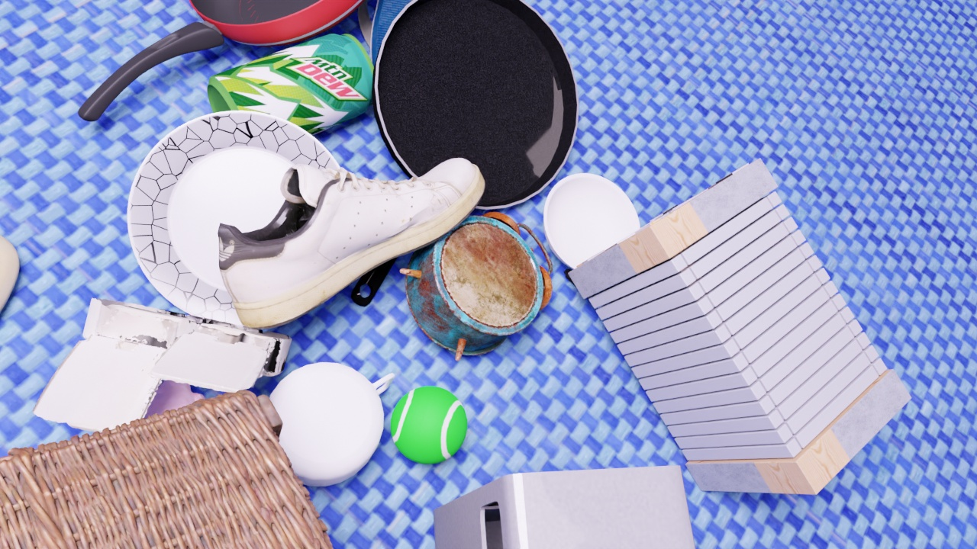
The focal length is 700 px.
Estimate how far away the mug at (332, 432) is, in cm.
57.5
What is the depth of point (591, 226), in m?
0.707
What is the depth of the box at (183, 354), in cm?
52.0
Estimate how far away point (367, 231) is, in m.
0.537
